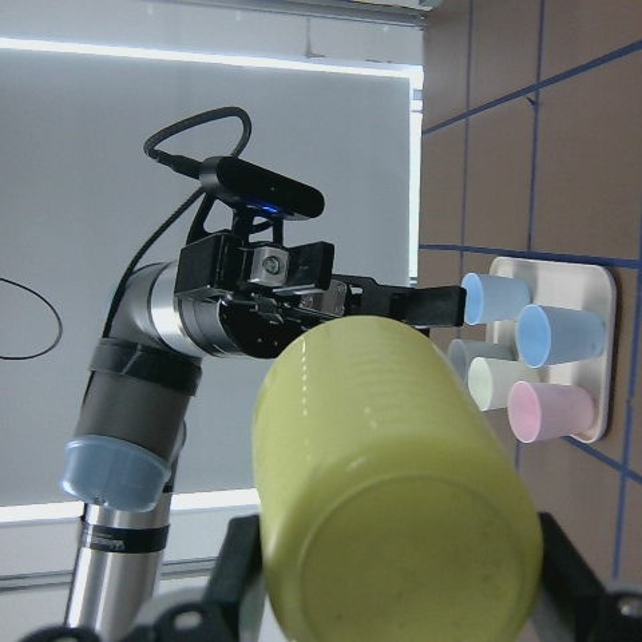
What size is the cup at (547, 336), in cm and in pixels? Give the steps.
Physical size ≈ 10.2 cm
Endpoints: (516, 336), (605, 336)
Size in the image = 605 − 516 = 89 px
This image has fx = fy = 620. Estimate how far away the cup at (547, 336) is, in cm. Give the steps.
Depth = focal length × physical size / size in the image = 620 × 10.2 / 89 = 71.1 cm
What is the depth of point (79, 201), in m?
1.93
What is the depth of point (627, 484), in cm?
71.2
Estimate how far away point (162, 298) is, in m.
0.45
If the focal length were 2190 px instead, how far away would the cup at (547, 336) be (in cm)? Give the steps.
Depth = focal length × physical size / size in the image = 2190 × 10.2 / 89 = 251.0 cm
